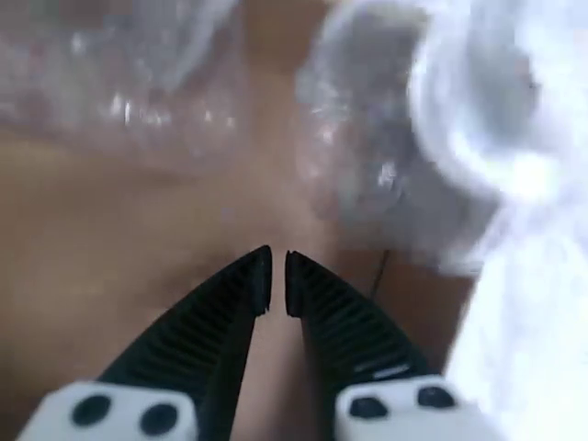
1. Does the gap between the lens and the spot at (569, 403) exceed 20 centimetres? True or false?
false
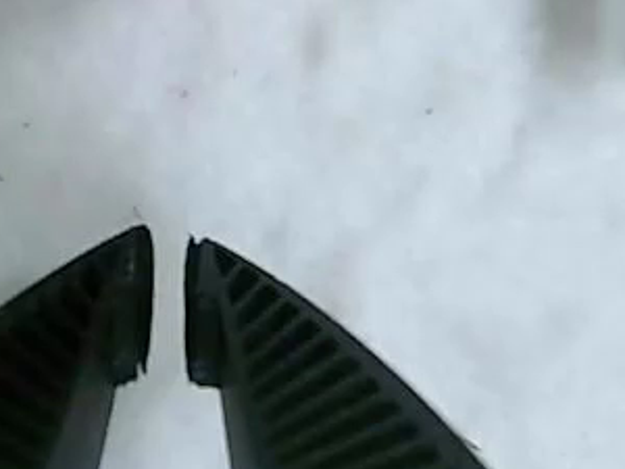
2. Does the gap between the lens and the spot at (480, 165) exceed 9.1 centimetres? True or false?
true
